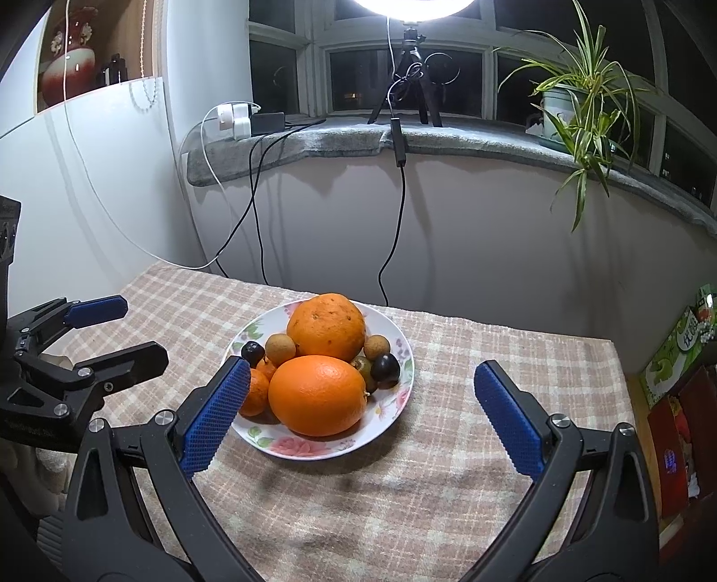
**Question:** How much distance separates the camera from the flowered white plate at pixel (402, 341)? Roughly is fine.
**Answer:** Depth: 250 mm.

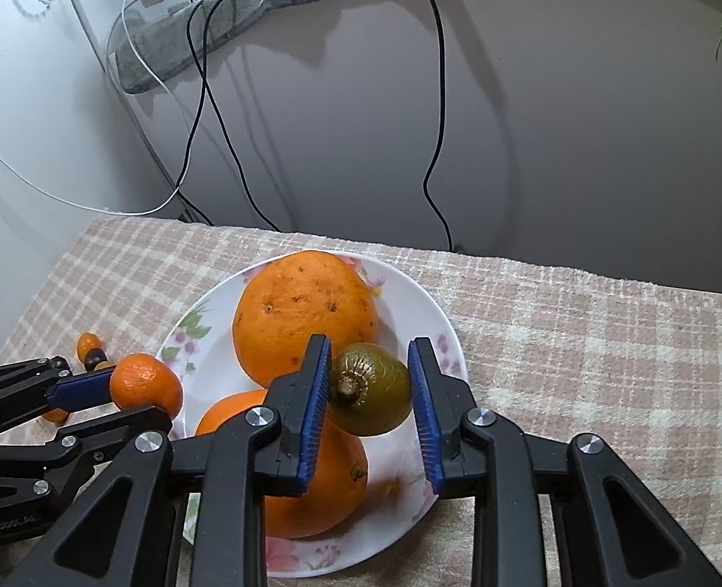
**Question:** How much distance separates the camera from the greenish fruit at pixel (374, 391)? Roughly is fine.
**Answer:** Depth: 109 mm.

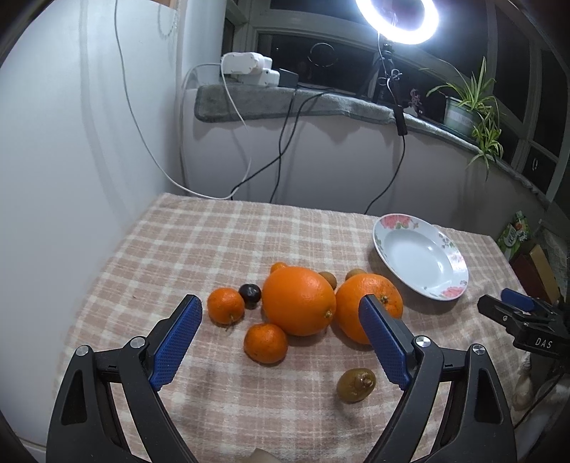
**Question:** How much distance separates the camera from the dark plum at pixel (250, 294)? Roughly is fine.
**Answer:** Depth: 219 mm.

